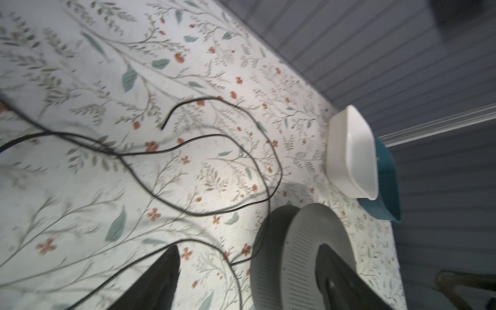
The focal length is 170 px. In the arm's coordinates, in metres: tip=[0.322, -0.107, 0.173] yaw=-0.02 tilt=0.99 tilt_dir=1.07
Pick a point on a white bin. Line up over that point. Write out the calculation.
White bin: pixel (345, 172)
Spot straight below the gripper: (171, 240)
Error right in the image ~ 0.360 m
Error up in the image ~ 0.125 m
Image right, in the arm's axes = (cos(yaw), sin(yaw)) = (cos(-0.02), sin(-0.02)) = (1.000, -0.020)
Image up, in the arm's axes = (-sin(yaw), cos(yaw)) = (0.020, 1.000)
Move = error right * image right + error up * image up = 0.360 * (1.000, -0.020) + 0.125 * (0.020, 1.000) = (0.362, 0.118) m
New position = tip + move = (0.322, -0.107) + (0.362, 0.118) = (0.684, 0.011) m
Distance to move = sqrt(0.362**2 + 0.118**2) = 0.381 m
Already lined up (within 0.02 m)? 0.381 >= 0.02, so no
